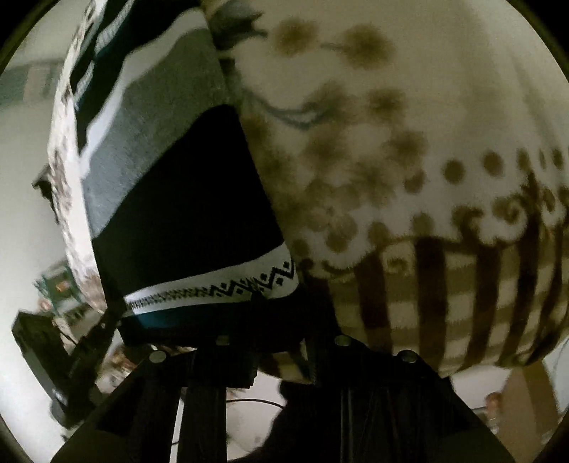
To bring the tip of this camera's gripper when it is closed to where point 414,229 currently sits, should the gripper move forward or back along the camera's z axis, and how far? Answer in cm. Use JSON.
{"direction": "back", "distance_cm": 3.6}

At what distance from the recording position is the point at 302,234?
4.73 inches

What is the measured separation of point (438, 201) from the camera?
83mm

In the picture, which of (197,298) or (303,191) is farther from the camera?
(197,298)

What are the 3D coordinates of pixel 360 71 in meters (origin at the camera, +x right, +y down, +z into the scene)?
(0.033, -0.077, 0.073)

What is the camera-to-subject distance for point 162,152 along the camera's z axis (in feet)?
0.447

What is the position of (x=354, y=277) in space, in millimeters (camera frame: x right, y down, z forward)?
(37, 19, 116)

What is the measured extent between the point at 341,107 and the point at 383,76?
2.6 centimetres

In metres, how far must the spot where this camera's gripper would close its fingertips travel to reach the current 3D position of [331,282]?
0.029

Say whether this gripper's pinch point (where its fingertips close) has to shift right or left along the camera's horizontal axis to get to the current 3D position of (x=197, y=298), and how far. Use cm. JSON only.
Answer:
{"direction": "left", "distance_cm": 6.9}

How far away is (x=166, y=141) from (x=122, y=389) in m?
0.147

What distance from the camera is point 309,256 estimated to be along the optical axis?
0.123 metres

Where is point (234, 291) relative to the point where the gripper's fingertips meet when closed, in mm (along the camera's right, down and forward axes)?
(-36, -4, 15)

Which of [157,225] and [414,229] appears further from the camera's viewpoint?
[157,225]

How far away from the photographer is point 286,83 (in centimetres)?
8.8

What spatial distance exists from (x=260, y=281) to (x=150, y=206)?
0.113m

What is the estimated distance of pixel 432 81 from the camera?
0.061 meters

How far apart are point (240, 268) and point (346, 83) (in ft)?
0.397

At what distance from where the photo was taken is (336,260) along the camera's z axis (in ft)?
0.384

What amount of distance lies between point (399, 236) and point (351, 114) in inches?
2.44

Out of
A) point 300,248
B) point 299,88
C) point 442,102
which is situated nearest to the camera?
point 442,102

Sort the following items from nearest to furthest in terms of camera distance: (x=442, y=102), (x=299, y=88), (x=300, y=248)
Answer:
1. (x=442, y=102)
2. (x=299, y=88)
3. (x=300, y=248)

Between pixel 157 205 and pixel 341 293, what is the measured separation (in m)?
0.152

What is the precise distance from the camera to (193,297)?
161mm

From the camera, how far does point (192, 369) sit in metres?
0.065

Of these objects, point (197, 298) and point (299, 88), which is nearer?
point (299, 88)

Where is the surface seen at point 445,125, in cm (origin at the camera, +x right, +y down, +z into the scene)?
(6.9, -5.0, 6.7)
